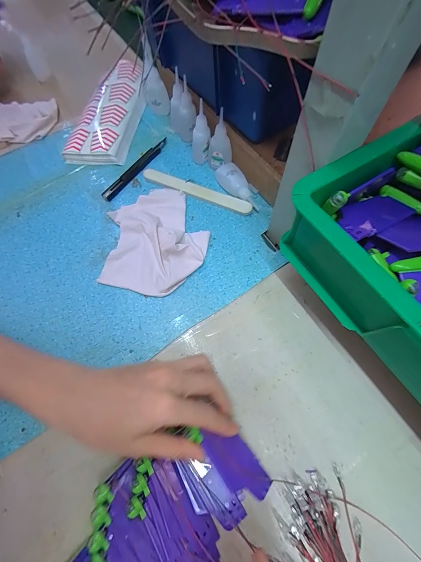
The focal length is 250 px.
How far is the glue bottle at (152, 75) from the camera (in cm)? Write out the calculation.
Opposite edges: (142, 38), (168, 114)
Actual size ≈ 13.1 cm
Size in pixels = √((168 − 142)² + (114 − 38)²) = 80 px
Depth = focal length × actual size ÷ size in pixels = 250 × 13.1 ÷ 80 = 40.9 cm
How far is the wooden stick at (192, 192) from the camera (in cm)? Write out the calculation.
Opposite edges: (143, 172), (252, 210)
Actual size ≈ 17.0 cm
Size in pixels = √((252 − 143)² + (210 − 172)²) = 115 px
Depth = focal length × actual size ÷ size in pixels = 250 × 17.0 ÷ 115 = 37.0 cm
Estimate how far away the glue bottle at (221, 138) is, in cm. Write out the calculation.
Opposite edges: (220, 107), (220, 166)
Actual size ≈ 8.4 cm
Size in pixels = 166 − 107 = 59 px
Depth = focal length × actual size ÷ size in pixels = 250 × 8.4 ÷ 59 = 35.6 cm
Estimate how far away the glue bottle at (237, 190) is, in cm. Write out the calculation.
Opposite edges: (217, 168), (259, 210)
Actual size ≈ 8.5 cm
Size in pixels = √((259 − 217)² + (210 − 168)²) = 59 px
Depth = focal length × actual size ÷ size in pixels = 250 × 8.5 ÷ 59 = 36.0 cm
